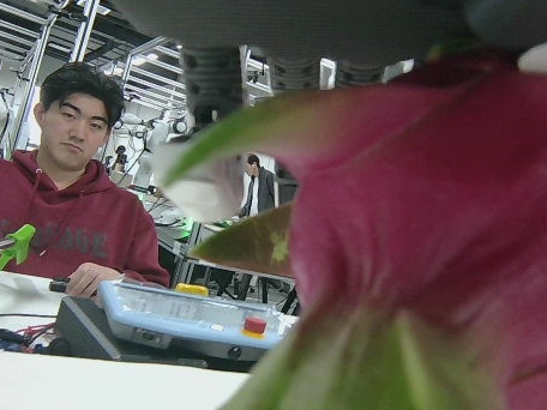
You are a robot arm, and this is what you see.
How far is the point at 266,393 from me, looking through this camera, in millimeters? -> Approximately 94 mm.
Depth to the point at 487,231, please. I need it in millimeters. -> Approximately 87 mm.
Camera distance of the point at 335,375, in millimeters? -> Approximately 87 mm.
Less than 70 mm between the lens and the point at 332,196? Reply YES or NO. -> NO.
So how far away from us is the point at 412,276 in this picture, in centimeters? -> Approximately 9 cm.
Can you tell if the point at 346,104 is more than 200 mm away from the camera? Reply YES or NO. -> NO.
